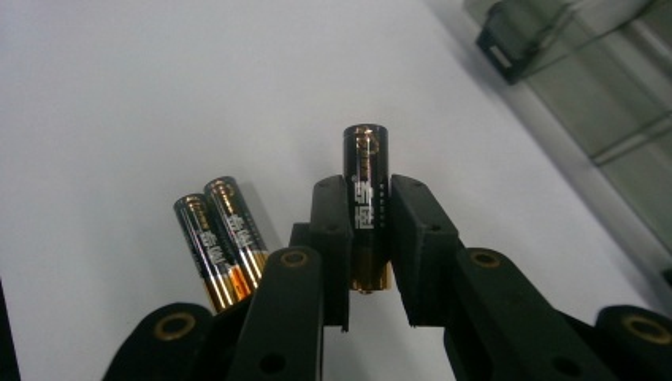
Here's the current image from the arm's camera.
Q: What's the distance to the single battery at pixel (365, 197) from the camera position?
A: 9.6 cm
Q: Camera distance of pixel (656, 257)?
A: 13.2 cm
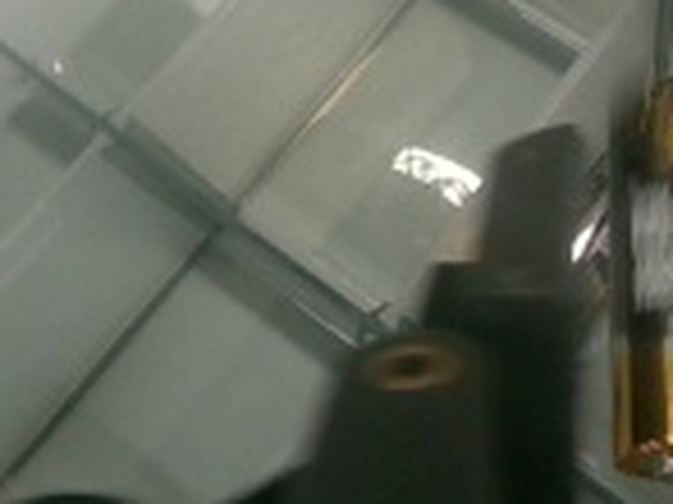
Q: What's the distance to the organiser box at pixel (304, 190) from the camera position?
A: 17.8 cm
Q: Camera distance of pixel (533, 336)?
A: 7.8 cm
